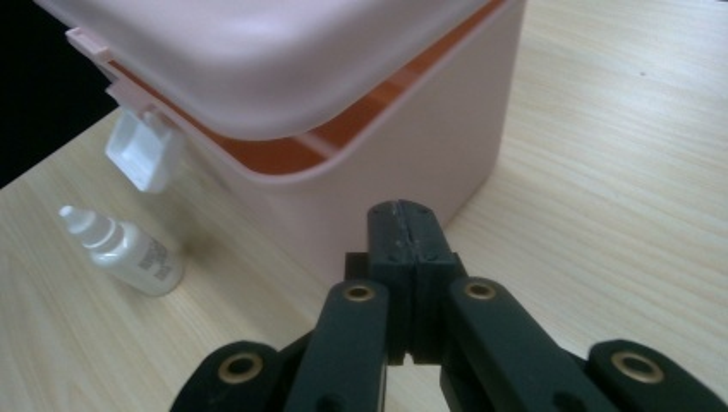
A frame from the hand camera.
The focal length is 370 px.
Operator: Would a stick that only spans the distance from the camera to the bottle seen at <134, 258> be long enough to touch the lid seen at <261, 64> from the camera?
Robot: yes
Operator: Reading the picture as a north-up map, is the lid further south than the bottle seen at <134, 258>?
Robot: no
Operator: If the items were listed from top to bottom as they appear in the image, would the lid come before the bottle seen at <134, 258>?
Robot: yes
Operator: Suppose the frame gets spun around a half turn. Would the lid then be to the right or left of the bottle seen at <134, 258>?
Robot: left
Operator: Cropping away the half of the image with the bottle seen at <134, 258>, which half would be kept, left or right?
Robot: right
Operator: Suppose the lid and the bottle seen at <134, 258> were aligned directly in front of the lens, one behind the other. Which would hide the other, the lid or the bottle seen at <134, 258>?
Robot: the lid
